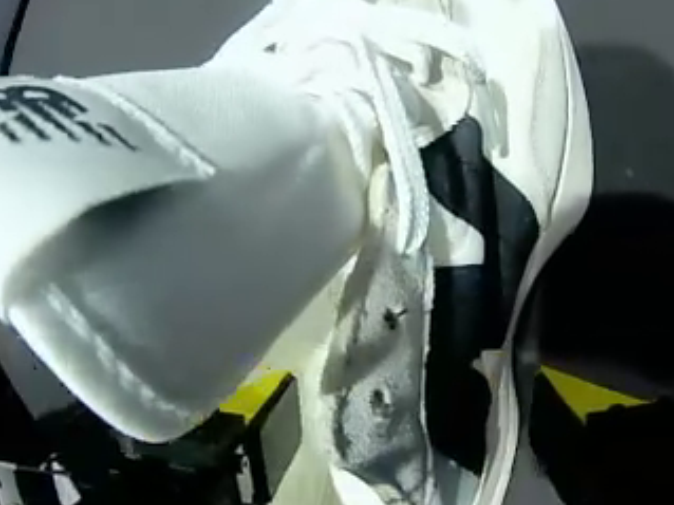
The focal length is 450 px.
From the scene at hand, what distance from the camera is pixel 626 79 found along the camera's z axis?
0.131 m

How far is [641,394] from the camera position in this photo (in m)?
0.135

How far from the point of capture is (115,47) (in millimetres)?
333

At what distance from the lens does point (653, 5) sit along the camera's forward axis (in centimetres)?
12.1

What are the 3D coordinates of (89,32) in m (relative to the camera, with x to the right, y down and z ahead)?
(-0.266, -0.213, 0.372)

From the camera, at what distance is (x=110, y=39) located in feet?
1.114

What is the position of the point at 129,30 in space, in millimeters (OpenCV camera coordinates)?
(-184, -179, 319)

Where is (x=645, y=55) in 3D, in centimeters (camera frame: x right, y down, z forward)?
(11.3, -7.3, 12.6)

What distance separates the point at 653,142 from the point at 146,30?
1.137 ft

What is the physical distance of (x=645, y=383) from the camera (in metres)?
0.134

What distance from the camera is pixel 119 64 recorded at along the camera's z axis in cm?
32.6

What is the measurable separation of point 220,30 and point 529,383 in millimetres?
257

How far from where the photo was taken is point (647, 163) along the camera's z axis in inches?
5.12

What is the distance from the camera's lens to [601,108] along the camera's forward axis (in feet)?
0.454
